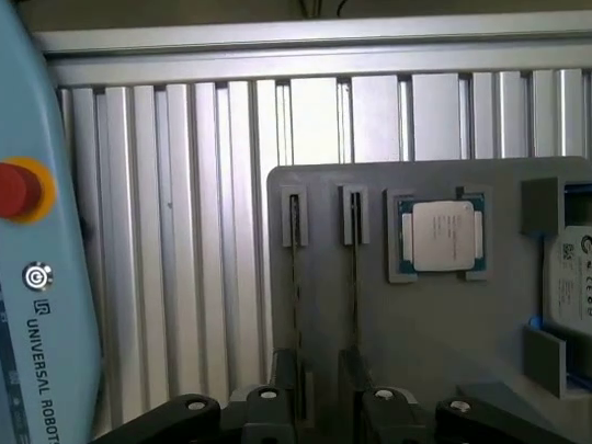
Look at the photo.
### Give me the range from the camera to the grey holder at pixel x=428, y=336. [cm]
The grey holder at pixel x=428, y=336 lies at roughly 27.7 centimeters from the camera.

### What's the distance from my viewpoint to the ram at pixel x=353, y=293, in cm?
From the lens, the ram at pixel x=353, y=293 is about 27.6 centimeters away.

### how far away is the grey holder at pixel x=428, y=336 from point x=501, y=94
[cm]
As the crow flies, point x=501, y=94 to the grey holder at pixel x=428, y=336 is 16.5 centimeters.

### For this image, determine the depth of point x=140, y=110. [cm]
The z-distance from the camera to point x=140, y=110 is 28.1 centimeters.

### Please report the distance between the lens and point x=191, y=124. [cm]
The z-distance from the camera to point x=191, y=124 is 28.4 centimeters.

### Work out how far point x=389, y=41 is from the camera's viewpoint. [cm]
The distance between the camera and point x=389, y=41 comes out to 28.5 centimeters.

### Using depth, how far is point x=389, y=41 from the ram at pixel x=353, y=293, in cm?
The segment joining point x=389, y=41 and the ram at pixel x=353, y=293 has a length of 16.6 centimeters.

